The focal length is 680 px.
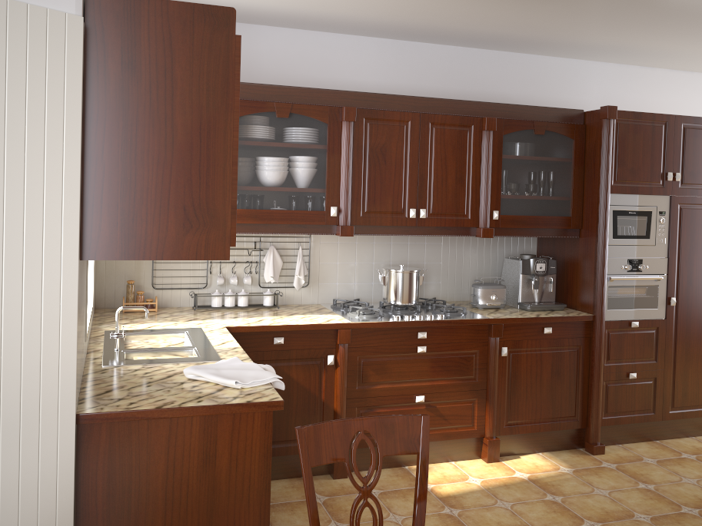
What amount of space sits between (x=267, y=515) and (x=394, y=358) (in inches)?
62.7

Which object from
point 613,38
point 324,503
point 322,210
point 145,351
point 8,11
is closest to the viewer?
point 8,11

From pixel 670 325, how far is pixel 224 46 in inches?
135

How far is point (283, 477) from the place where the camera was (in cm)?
357

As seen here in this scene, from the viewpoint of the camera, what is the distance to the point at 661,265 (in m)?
4.23

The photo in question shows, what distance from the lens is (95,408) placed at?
2.04m

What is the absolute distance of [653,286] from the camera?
4223 millimetres

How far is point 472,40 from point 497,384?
2.05m

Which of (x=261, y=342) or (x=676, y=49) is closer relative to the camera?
(x=261, y=342)

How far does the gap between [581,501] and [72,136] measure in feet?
9.57

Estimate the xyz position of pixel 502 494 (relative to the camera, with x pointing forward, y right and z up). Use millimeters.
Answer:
(3503, 755, -1151)

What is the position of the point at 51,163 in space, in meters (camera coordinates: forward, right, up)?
(1.80, -0.81, 0.27)

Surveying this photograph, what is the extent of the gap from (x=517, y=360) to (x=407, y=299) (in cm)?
72

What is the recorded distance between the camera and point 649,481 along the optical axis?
12.2ft

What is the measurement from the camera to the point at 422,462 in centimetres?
166

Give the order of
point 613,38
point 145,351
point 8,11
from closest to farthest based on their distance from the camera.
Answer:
point 8,11
point 145,351
point 613,38

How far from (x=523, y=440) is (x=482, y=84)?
2.20 metres

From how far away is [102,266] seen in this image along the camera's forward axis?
3.70 m

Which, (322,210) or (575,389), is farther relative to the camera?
(575,389)

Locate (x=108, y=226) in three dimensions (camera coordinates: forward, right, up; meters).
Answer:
(1.98, -0.71, 0.11)

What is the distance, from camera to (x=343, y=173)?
359 cm

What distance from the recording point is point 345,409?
361 cm

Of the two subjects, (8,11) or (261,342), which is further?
(261,342)
